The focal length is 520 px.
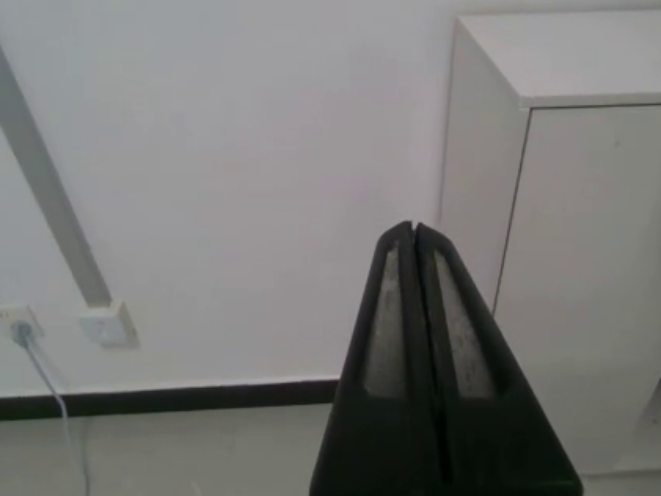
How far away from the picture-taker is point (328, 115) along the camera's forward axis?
0.647 metres

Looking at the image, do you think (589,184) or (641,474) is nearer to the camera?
(589,184)

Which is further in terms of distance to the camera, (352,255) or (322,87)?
(352,255)

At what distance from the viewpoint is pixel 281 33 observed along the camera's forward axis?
0.590 m

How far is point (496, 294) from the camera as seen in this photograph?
47.5cm

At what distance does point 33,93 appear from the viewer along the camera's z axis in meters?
0.634

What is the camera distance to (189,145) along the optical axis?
0.670 meters

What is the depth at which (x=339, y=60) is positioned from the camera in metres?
0.606

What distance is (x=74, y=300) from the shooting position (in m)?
0.828

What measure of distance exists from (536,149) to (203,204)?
475 millimetres

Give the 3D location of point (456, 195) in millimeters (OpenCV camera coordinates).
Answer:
(150, -63, 608)

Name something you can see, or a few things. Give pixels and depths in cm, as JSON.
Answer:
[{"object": "cabinet", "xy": [609, 256], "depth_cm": 45.6}]

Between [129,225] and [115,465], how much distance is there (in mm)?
468

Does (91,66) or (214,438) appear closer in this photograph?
(91,66)

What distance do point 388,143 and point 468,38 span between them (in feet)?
0.615

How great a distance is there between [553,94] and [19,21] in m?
0.558

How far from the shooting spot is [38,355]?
0.912 m

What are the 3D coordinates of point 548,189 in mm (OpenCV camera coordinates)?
(176, -47, 404)
